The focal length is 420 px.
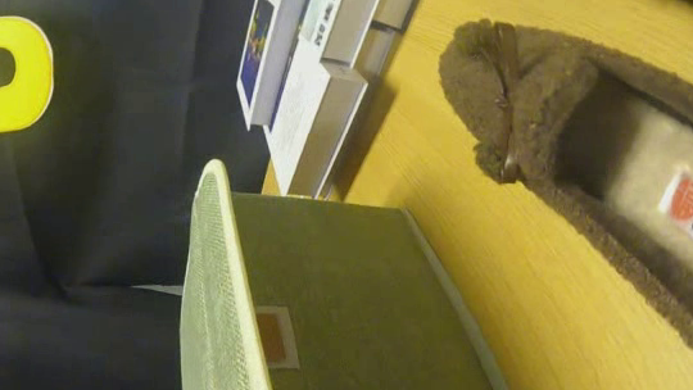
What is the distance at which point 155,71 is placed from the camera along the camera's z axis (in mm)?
720

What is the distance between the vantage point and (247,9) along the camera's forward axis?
0.692m

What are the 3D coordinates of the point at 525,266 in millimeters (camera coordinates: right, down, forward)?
(112, 43, 242)

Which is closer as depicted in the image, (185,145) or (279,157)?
(279,157)

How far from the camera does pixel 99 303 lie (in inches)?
35.29

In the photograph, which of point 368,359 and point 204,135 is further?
point 204,135

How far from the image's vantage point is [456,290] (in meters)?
0.277

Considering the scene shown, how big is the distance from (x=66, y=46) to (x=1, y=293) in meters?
0.734

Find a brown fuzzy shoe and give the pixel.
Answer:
(655, 211)

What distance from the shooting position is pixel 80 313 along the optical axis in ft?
2.778

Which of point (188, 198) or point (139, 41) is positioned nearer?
point (139, 41)

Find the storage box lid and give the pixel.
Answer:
[225,339]

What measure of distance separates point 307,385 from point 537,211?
177 mm

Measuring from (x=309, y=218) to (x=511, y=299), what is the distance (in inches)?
5.83

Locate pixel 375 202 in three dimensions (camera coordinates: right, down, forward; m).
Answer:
(0.029, 0.007, 0.427)

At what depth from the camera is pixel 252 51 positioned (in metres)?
0.541

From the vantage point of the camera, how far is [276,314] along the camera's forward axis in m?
0.209

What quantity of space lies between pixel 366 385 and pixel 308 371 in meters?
0.031

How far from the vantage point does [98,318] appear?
33.66 inches
